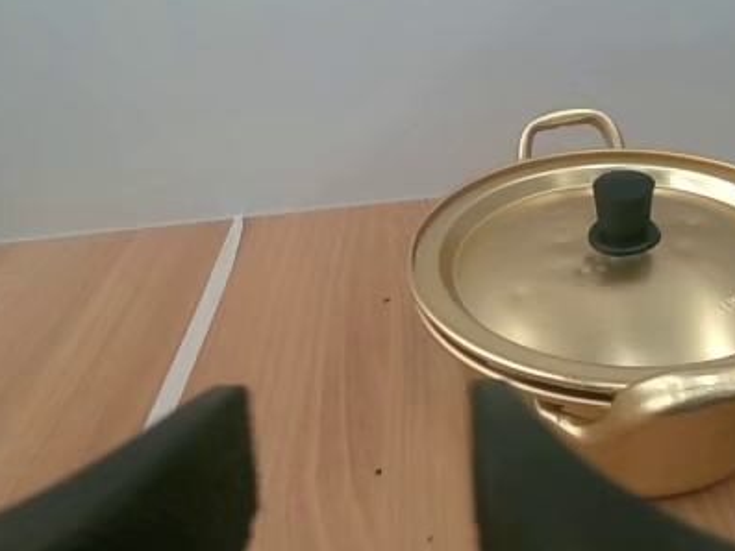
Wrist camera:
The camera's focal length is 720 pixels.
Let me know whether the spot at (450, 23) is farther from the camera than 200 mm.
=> Yes
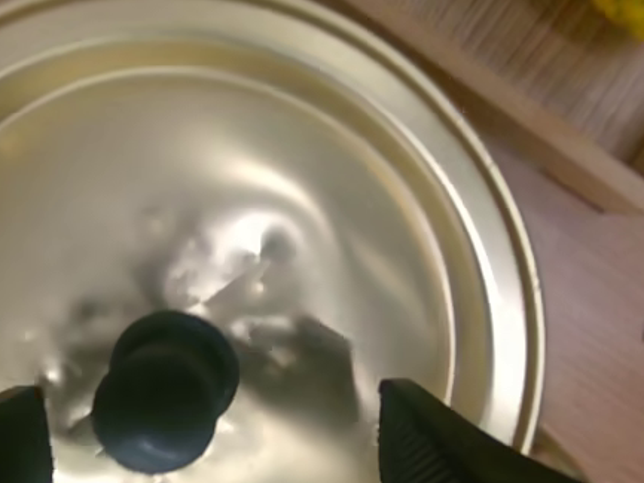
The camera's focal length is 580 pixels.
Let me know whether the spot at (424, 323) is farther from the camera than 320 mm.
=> No
